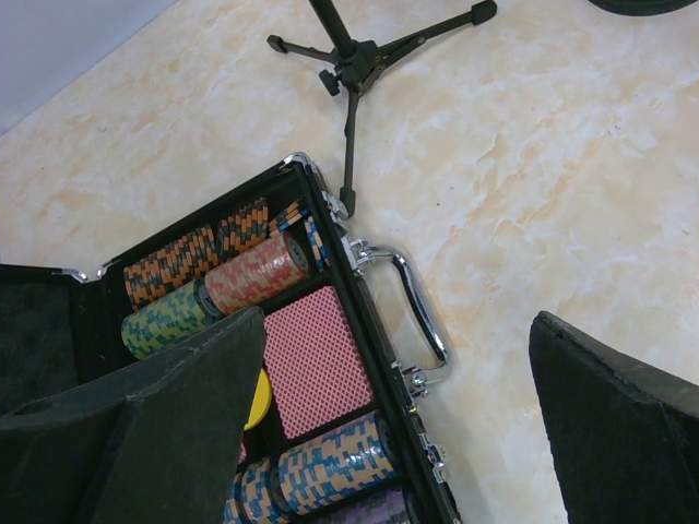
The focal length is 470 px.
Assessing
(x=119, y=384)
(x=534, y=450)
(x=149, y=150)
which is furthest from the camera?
(x=149, y=150)

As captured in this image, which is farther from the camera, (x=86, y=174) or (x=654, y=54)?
(x=86, y=174)

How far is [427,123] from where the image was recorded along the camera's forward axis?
376 mm

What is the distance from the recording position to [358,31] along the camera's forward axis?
1.431ft

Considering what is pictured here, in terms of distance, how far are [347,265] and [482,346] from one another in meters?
0.104

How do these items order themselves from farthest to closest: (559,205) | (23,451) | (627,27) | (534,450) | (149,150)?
(149,150) > (627,27) > (559,205) > (534,450) > (23,451)

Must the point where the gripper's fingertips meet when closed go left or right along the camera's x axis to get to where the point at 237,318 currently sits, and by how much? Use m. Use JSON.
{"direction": "left", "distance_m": 0.045}

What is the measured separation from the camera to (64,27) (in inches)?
22.22

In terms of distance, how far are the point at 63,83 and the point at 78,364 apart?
390 millimetres

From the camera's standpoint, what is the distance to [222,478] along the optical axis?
11.9cm

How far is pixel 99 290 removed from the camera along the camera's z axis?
39.7cm

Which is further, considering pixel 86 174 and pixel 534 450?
pixel 86 174

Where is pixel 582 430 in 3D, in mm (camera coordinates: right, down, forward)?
(52, 38, 101)

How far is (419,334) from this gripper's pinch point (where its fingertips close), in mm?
180

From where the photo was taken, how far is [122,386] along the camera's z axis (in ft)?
0.294

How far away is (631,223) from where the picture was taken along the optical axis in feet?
0.959

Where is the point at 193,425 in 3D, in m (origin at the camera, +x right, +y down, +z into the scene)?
(-0.033, 0.034, 0.103)

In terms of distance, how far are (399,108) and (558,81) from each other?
126 millimetres

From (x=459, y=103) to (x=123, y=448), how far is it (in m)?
0.355

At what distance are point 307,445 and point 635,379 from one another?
0.235 meters

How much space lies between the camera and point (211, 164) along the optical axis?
1.484 feet

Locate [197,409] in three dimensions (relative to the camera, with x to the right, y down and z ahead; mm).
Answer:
(-32, 32, 104)

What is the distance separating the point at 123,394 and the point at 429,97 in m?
0.353

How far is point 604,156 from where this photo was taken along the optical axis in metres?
0.312

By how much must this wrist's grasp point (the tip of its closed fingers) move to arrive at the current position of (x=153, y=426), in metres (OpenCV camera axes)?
(-0.048, 0.010, -0.062)

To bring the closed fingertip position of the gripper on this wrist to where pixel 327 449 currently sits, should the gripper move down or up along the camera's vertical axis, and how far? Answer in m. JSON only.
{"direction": "down", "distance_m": 0.090}

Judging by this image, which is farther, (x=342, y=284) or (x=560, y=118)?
(x=560, y=118)
